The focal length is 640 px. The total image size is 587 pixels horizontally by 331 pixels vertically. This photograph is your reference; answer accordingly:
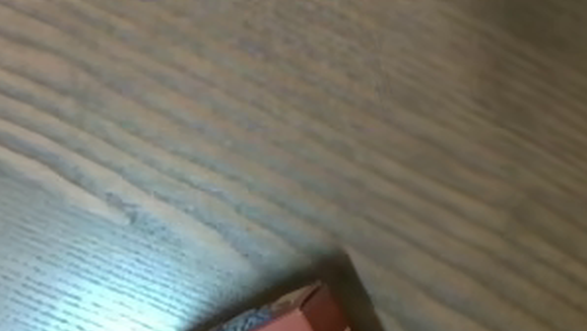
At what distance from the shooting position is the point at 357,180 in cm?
27.7

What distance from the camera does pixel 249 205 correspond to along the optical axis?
0.280 meters

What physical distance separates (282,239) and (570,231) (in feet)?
0.422

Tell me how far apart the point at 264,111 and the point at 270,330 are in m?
0.093

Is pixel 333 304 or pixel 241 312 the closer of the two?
pixel 333 304

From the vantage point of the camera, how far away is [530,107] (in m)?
0.272

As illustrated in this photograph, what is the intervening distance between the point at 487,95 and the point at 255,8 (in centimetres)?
10.4

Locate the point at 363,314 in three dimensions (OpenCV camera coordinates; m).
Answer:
(0.031, 0.066, 0.279)

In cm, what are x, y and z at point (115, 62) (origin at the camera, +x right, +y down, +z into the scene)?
(-7.2, -4.2, 28.0)

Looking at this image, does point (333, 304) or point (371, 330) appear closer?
point (333, 304)

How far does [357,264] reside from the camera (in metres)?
0.279

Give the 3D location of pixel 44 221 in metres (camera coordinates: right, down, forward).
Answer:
(-0.104, 0.025, 0.284)

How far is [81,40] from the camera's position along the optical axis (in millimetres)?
280

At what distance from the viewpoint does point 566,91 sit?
271mm

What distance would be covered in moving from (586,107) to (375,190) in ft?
0.328

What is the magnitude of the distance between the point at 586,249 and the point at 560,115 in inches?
2.43

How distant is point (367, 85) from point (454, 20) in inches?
1.81

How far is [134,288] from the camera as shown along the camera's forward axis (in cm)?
28.4

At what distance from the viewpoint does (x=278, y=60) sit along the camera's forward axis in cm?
27.7

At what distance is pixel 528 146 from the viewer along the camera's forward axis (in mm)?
273
